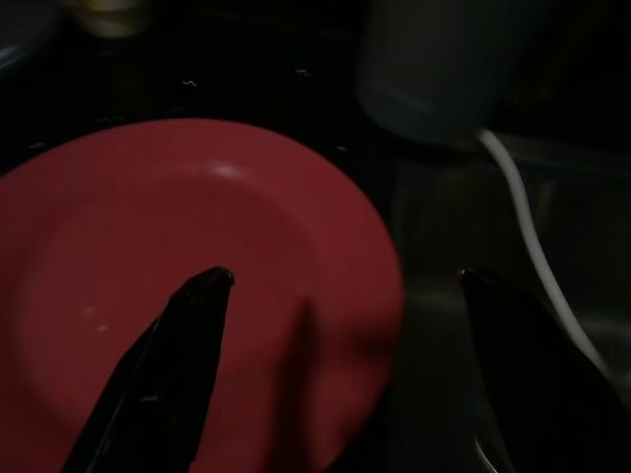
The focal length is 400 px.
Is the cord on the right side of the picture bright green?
No, the cord on the right is white or pale grey.
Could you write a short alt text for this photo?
A red plate on a dark surface between two black gripper fingers, with a pale cord at the right.
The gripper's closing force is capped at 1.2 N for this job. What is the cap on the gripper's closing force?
1.2 N
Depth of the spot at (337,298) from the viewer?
7.9 in from the camera.
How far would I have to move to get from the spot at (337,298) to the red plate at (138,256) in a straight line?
Around 4.3 in.
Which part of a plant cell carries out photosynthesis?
The chloroplast
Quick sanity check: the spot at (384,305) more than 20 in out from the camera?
no
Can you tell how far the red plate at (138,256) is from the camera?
The depth is 8.4 in.
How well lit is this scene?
It is very dimly lit, with much of the background lost in shadow.
